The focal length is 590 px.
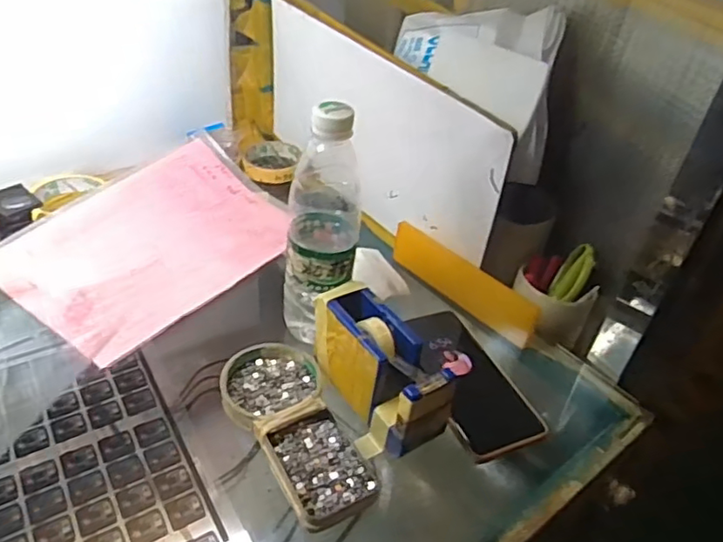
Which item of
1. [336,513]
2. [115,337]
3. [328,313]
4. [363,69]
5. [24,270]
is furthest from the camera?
[363,69]

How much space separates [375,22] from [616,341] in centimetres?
58.7

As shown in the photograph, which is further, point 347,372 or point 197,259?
point 197,259

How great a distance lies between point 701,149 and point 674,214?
5.7 centimetres

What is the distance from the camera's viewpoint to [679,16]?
0.510 metres

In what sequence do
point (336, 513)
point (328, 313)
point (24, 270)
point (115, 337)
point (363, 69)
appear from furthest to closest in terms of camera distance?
1. point (363, 69)
2. point (24, 270)
3. point (115, 337)
4. point (328, 313)
5. point (336, 513)

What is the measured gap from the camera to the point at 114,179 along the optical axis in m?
0.732

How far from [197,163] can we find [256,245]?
0.566 ft

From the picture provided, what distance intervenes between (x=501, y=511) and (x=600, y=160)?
40.9cm

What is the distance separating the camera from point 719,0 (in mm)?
474

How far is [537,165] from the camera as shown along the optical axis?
2.032ft

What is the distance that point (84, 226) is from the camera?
66.8 cm

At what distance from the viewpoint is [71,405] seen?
0.493m

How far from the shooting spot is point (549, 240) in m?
0.693

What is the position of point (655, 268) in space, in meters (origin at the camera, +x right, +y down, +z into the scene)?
(0.253, -0.002, 0.512)

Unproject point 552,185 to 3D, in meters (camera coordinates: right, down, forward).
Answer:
(0.217, -0.098, 0.676)

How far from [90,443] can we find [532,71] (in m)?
0.521

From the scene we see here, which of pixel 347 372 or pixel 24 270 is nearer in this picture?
pixel 347 372

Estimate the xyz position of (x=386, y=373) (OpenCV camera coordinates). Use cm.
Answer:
(1.9, 8.0, 46.3)

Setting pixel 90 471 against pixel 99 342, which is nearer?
pixel 90 471

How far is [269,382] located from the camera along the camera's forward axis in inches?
20.35

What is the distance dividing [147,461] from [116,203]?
35.0 cm

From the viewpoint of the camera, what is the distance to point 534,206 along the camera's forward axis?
0.693 m
